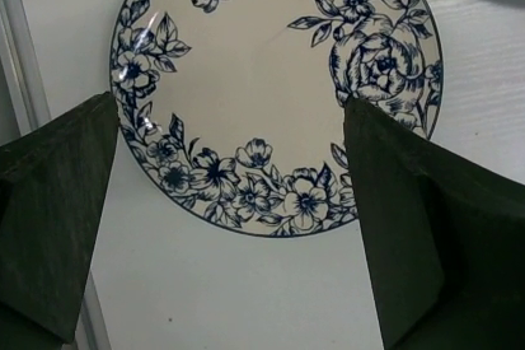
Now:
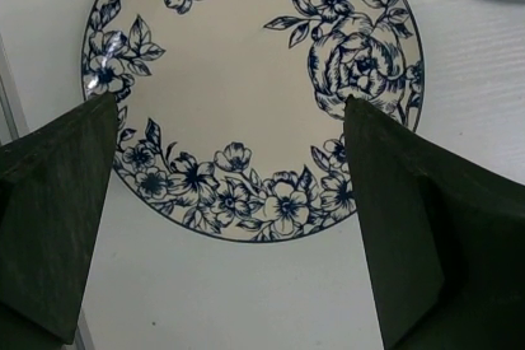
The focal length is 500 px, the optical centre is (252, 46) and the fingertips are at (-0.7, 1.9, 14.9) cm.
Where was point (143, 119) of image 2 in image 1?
[168, 114]
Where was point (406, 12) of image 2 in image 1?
[426, 13]
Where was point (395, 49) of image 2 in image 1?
[415, 49]
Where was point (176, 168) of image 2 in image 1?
[198, 163]
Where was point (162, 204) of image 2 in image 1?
[184, 198]
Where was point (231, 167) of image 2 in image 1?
[252, 163]
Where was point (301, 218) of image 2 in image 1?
[321, 213]
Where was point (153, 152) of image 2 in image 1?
[176, 147]
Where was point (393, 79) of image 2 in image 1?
[412, 78]
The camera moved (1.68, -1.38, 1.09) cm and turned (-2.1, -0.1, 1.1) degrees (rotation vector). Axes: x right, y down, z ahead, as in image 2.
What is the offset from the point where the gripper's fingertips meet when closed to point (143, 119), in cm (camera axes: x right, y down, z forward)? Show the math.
Same point in image 1: (168, 114)
Lens distortion: small
Corrected for the turn = (168, 114) rotated by (2.1, 0.1, -1.1) degrees = (170, 97)
Parallax in x = 170 - 143 = 27 px
Pixels from centre = 170 - 252 = -82 px
Depth = (focal length * move right - pixels from centre * move ahead) / parallax = (500 * 1.68 - (-82) * 1.09) / 27 = (840 - (-89.38)) / 27 = 929.38 / 27 = 34.4 cm
Right of the camera = (x - centre x) * depth / focal length = (143 - 252) * 34.4 / 500 = -7.5 cm
Down from the camera = (y - centre y) * depth / focal length = (119 - 46) * 34.4 / 500 = 5.0 cm
From the fingertips = (right, down, depth) - fingertips = (-7.5, 5.0, 34.4) - (-0.7, 1.9, 14.9) = (-6.8, 3.1, 19.5) cm
If I closed now, would that point be between the fingertips? no
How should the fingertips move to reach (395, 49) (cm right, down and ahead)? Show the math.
Same point in image 1: (415, 49)
Lens distortion: small
Corrected for the turn = (415, 49) rotated by (2.1, 0.1, -1.1) degrees = (416, 28)
Parallax in x = 416 - 395 = 21 px
Pixels from centre = 416 - 252 = 164 px
Depth = (focal length * move right - pixels from centre * move ahead) / parallax = (500 * 1.68 - 164 * 1.09) / 21 = (840 - 178.76) / 21 = 661.24 / 21 = 31.5 cm
Right of the camera = (x - centre x) * depth / focal length = (395 - 252) * 31.5 / 500 = 9.0 cm
Down from the camera = (y - centre y) * depth / focal length = (49 - 46) * 31.5 / 500 = 0.2 cm
From the fingertips = (right, down, depth) - fingertips = (9.0, 0.2, 31.5) - (-0.7, 1.9, 14.9) = (9.7, -1.7, 16.6) cm
If I closed now, would that point be between the fingertips? no
